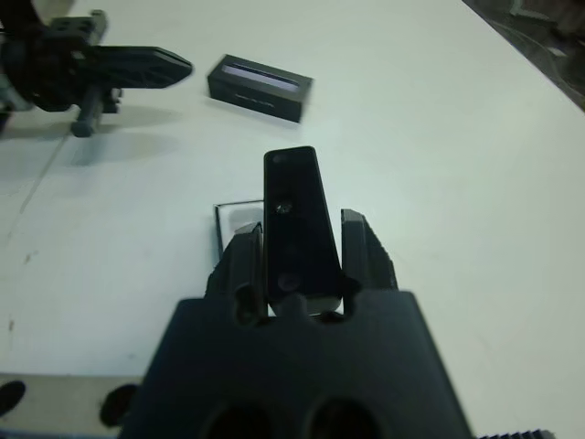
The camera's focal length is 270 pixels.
**closer one? pixel [454, 357] / pixel [262, 91]**
Should be pixel [454, 357].

**Is the distance from the camera to pixel [87, 78] greater than the distance to pixel [526, 84]? (Y/N)**
N

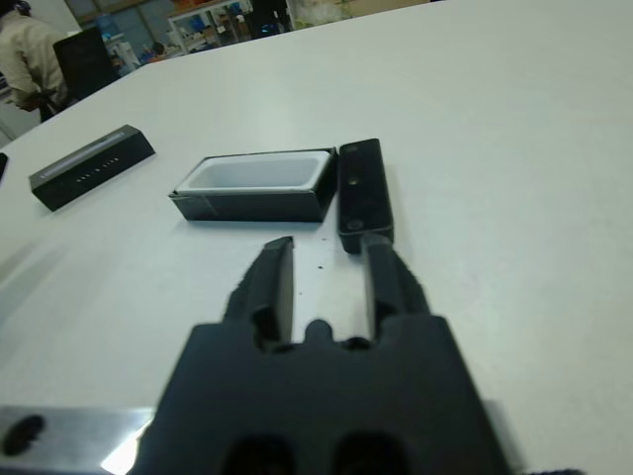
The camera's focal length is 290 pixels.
**closer one? pixel [320, 255] / pixel [244, 61]**
Should be pixel [320, 255].

**Is the distance from the camera to pixel [501, 256] greater than the distance to pixel [49, 132]? (Y/N)**
N

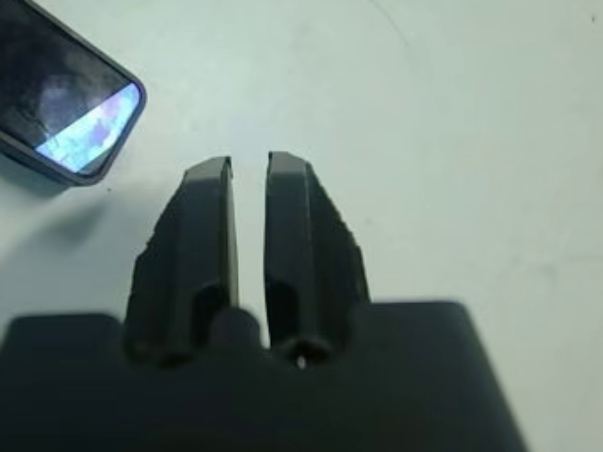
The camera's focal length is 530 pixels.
**closer one? pixel [321, 431] / pixel [89, 98]**
Should be pixel [321, 431].

**Is the distance from the camera to pixel [571, 310] greater than the distance to pixel [386, 8]? (Y/N)**
Y

